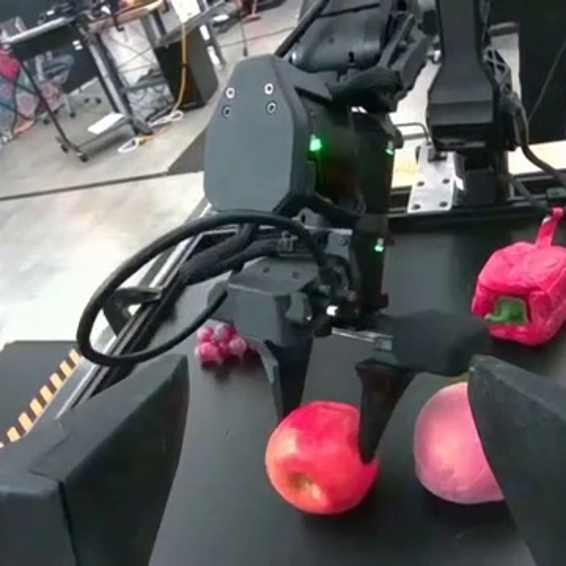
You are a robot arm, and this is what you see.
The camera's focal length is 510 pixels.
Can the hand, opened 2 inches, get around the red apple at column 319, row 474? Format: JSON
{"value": false}
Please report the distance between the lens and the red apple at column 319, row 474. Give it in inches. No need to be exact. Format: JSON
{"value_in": 13}
